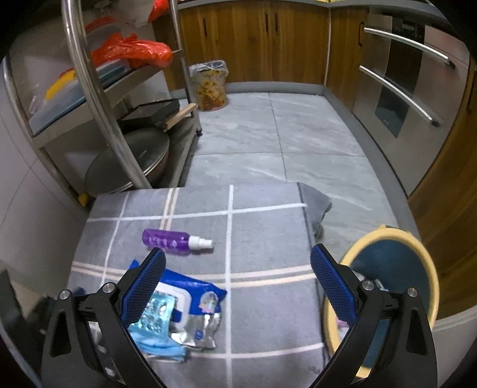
Edge to edge, the purple bottle near (176,239) spans 30 millimeters.
The camera is separated from the filled plastic bag near (210,85) by 936 millimeters.
In this image, the depth of the purple bottle near (176,239) is roughly 278 millimeters.
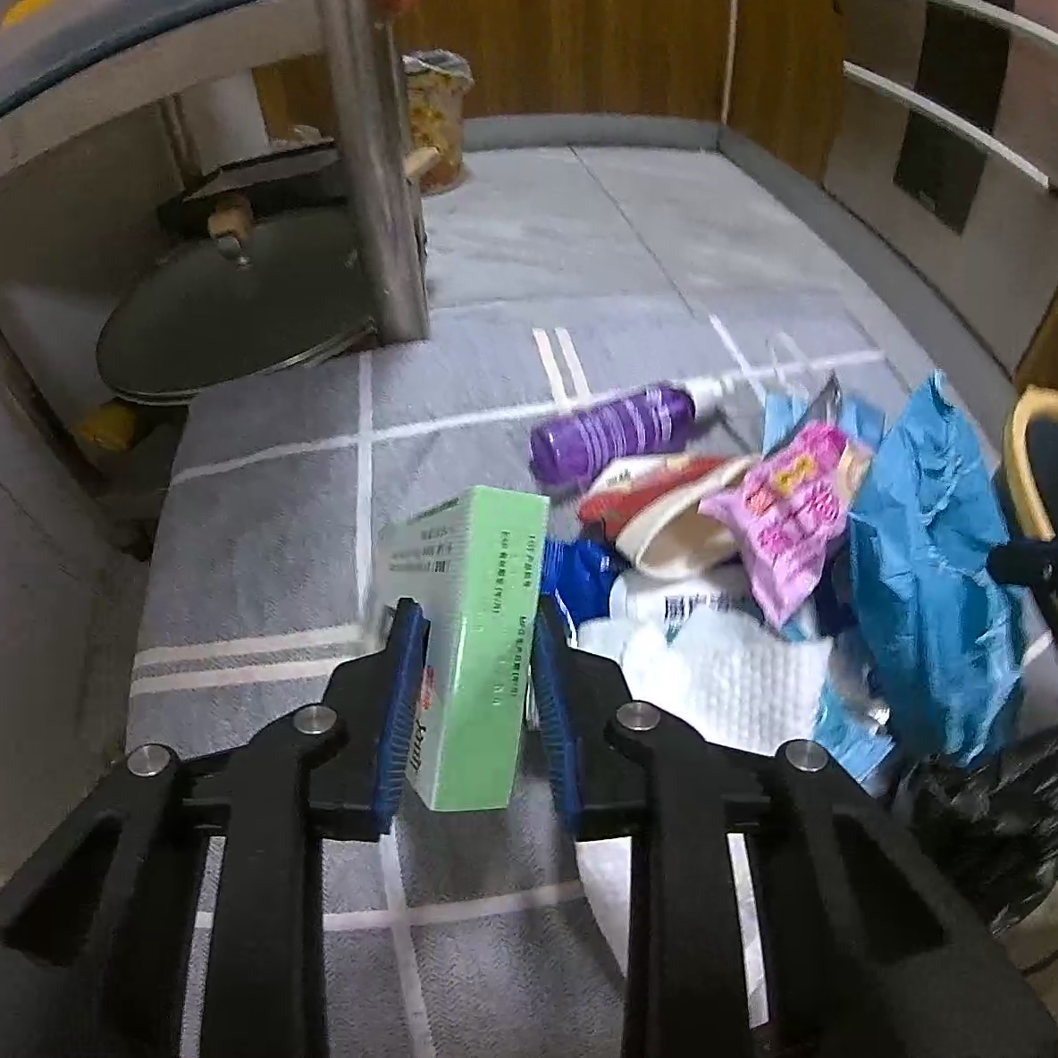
The camera is separated from the green box near (470,612) by 111 millimeters.
In this image, the depth of the pink wrapper near (792,514) is roughly 185 millimeters.
